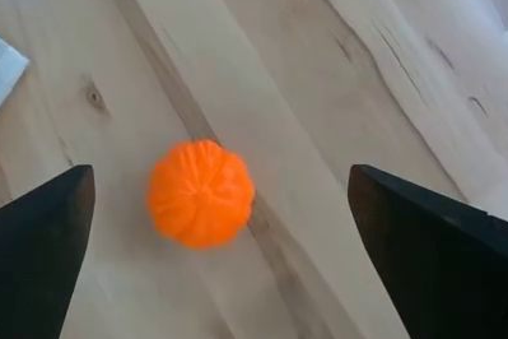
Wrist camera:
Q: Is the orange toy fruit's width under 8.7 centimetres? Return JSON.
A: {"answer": true}
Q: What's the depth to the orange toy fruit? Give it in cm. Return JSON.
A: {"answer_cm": 18.5}
